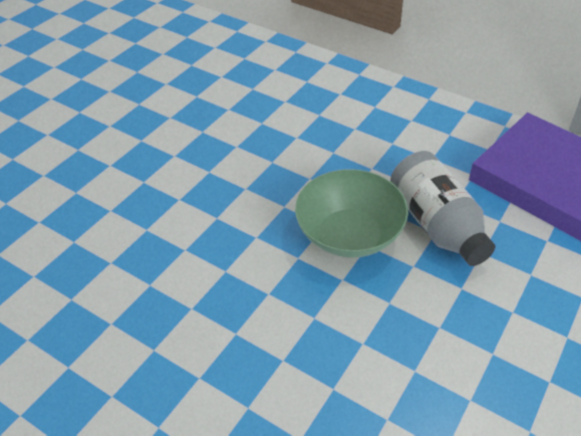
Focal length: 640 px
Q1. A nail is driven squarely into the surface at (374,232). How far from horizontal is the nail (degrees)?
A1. 89

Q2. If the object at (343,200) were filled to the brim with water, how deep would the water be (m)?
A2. 0.03

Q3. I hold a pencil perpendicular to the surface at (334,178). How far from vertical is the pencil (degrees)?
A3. 70

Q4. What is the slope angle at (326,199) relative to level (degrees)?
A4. 51

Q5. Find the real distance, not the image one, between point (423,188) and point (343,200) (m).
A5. 0.08

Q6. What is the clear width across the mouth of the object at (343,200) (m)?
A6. 0.10

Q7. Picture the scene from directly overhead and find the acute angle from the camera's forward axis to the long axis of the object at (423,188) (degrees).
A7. 21

